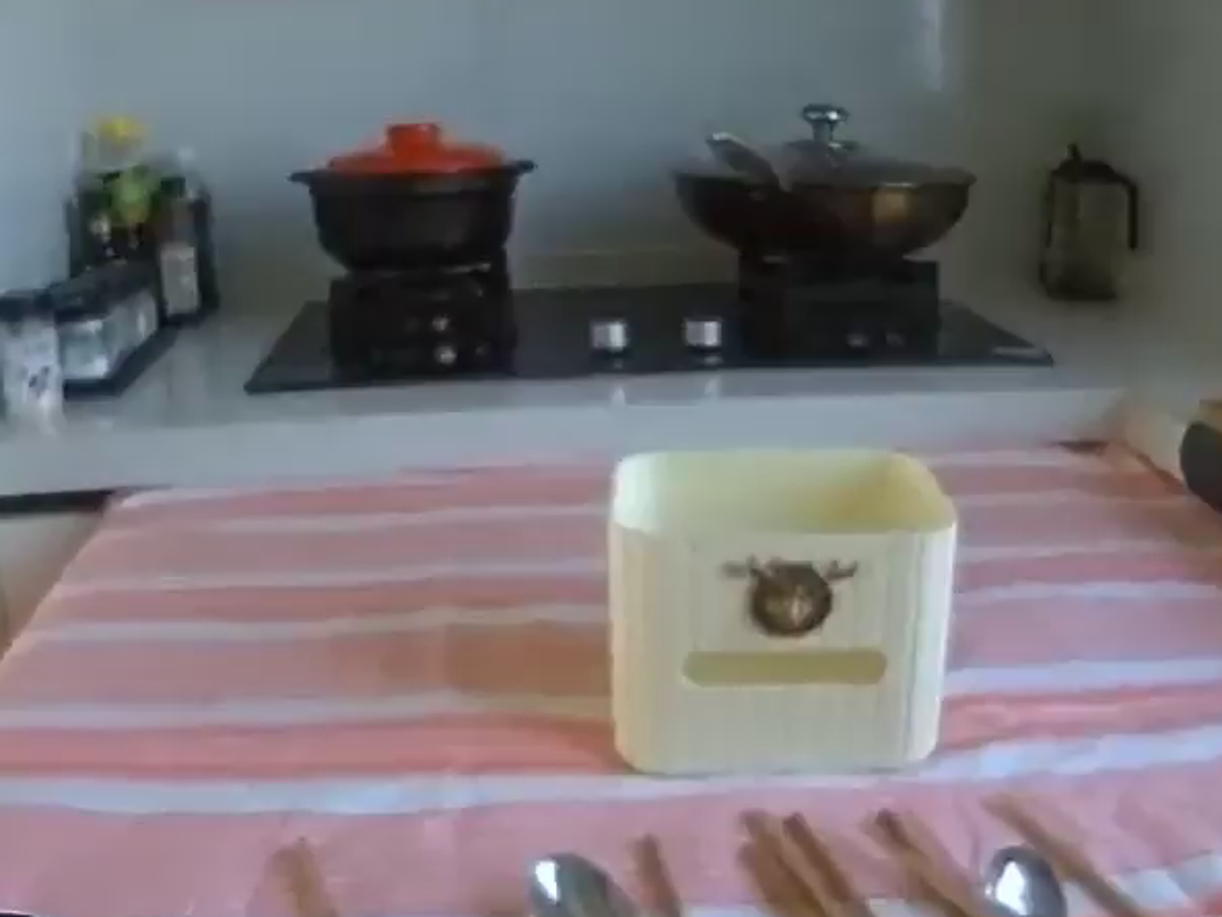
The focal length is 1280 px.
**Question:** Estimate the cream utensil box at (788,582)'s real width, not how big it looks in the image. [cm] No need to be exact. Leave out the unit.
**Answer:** 16

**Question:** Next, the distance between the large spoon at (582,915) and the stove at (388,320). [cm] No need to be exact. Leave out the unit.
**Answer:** 86

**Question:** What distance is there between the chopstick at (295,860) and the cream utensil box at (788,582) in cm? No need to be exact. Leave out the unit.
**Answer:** 25

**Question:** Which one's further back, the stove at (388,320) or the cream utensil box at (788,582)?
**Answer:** stove

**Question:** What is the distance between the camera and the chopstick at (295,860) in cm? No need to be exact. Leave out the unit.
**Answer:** 55

